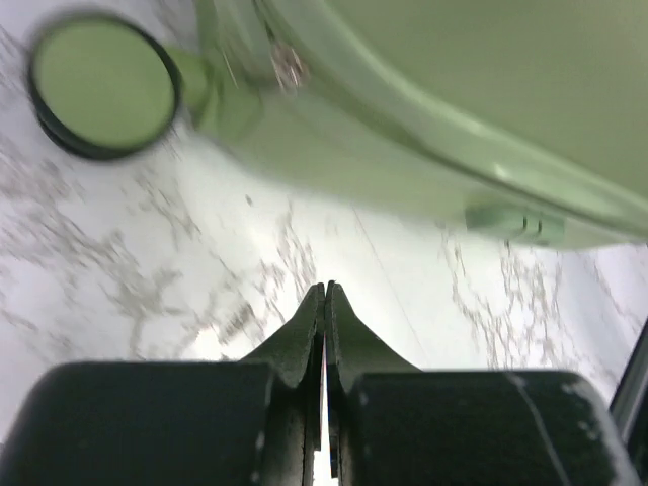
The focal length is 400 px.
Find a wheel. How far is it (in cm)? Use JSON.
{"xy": [102, 80], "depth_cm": 15.3}
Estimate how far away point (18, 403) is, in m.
0.158
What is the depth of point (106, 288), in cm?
18.4
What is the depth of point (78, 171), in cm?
18.7
